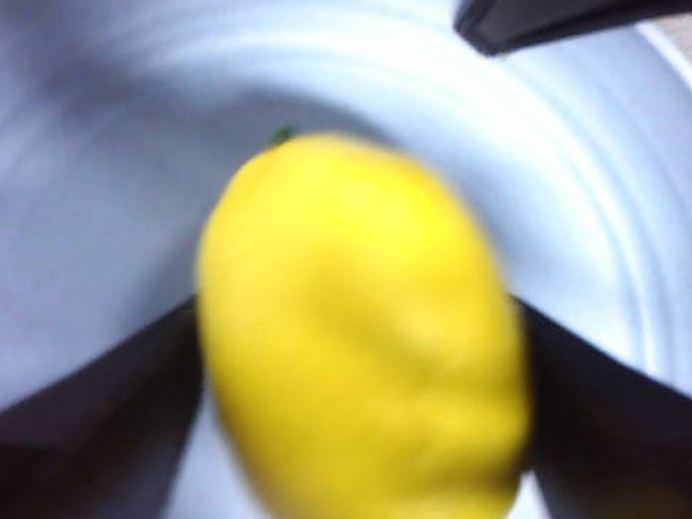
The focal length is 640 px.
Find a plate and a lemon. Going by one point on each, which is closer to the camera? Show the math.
Plate: pixel (88, 82), depth ≈ 14.1 cm
Lemon: pixel (365, 349), depth ≈ 9.7 cm
Depths: 9.7 < 14.1
Closer to the camera: lemon
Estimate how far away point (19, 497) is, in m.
0.068
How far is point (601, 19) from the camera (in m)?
0.097
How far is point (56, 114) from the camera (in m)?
0.139
